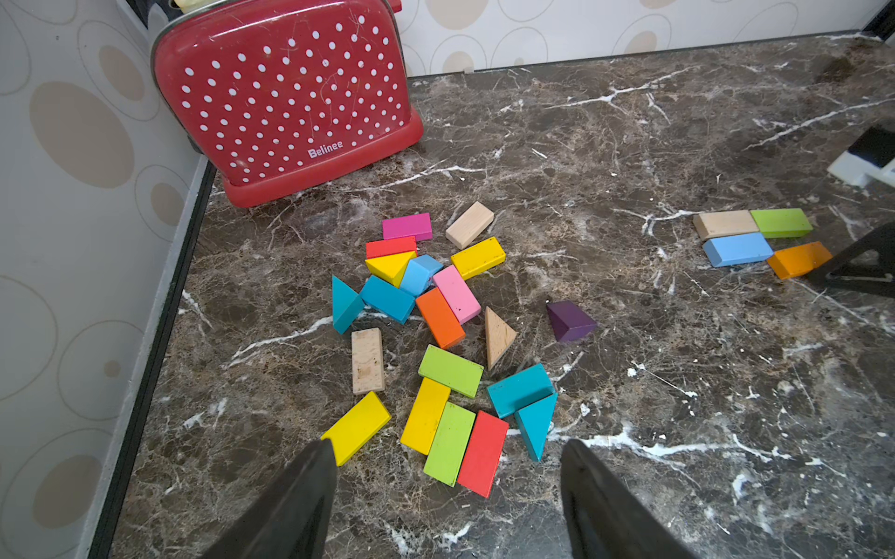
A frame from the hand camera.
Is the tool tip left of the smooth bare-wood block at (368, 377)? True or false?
False.
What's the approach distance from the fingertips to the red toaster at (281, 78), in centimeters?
31.1 cm from the fingertips.
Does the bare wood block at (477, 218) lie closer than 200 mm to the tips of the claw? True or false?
False.
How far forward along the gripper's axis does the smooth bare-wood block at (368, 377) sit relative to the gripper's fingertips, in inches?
6.9 in ahead.
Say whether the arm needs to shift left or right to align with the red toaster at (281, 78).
That's left.
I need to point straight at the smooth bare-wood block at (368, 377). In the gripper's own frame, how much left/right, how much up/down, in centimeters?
The gripper should go 7.5 cm to the left and 13.5 cm down.
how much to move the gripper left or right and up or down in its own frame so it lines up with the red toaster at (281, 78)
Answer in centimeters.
The sideways and vertical offset from the gripper's axis to the red toaster at (281, 78) is 16.6 cm to the left and 11.6 cm up.
